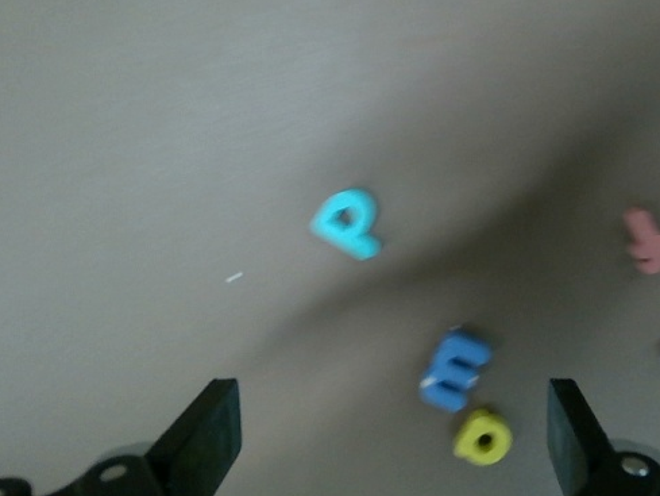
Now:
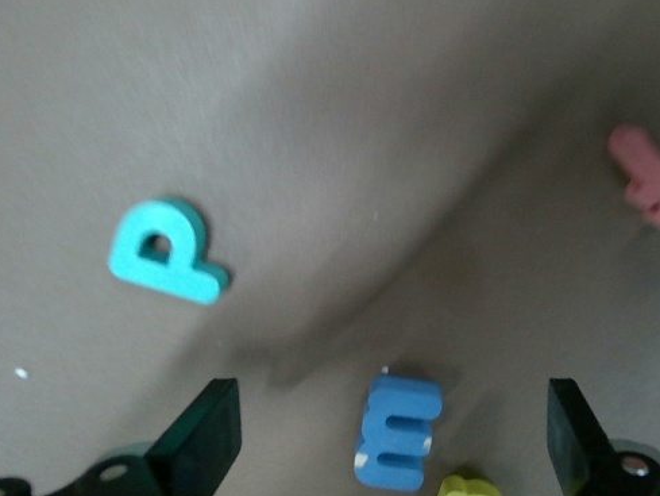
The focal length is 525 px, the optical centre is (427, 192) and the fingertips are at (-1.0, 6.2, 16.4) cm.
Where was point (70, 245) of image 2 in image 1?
[289, 206]
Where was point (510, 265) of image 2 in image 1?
[549, 277]
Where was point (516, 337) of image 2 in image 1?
[543, 324]
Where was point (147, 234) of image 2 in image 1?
[340, 209]
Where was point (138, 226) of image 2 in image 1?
[336, 203]
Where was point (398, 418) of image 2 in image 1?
[457, 361]
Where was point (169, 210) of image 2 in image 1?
[358, 196]
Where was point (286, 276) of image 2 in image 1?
[413, 253]
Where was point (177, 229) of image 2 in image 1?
[359, 209]
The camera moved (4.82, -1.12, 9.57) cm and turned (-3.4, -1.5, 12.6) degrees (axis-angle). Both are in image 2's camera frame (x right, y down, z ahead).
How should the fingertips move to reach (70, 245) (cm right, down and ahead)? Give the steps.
Match in image 1: (289, 206)
Lens distortion: small
Without the rotation = (289, 206) rotated by (3.4, 1.5, -12.6) degrees = (307, 203)
Parallax in x = 307 − 70 = 237 px
Pixels from centre = 307 − 427 = -120 px
Depth = (focal length × move right − pixels from centre × move ahead) / parallax = (525 × 4.82 − (-120) × 9.57) / 237 = (2530.5 − (-1148.4)) / 237 = 3678.9 / 237 = 15.5 cm
Right of the camera ≈ -10.7 cm
Down from the camera ≈ 1.6 cm
Offset = (right, down, depth) − fingertips = (-10.7, 1.6, 15.5) − (-1.0, 6.2, 16.4) = (-9.7, -4.6, -0.9) cm
Between the fingers? no
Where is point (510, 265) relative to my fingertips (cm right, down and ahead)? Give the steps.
Match in image 1: (549, 277)
Lens distortion: small
Without the rotation = (549, 277) rotated by (3.4, 1.5, -12.6) degrees = (575, 216)
Parallax in x = 575 − 510 = 65 px
Pixels from centre = 575 − 427 = 148 px
Depth = (focal length × move right − pixels from centre × move ahead) / parallax = (525 × 4.82 − 148 × 9.57) / 65 = (2530.5 − 1416.36) / 65 = 1114.14 / 65 = 17.1 cm
Right of the camera = (x − centre x) × depth / focal length = (510 − 427) × 17.1 / 525 = 2.7 cm
Down from the camera = (y − centre y) × depth / focal length = (265 − 192) × 17.1 / 525 = 2.4 cm
Offset = (right, down, depth) − fingertips = (2.7, 2.4, 17.1) − (-1.0, 6.2, 16.4) = (3.7, -3.8, 0.7) cm
Between the fingers? no
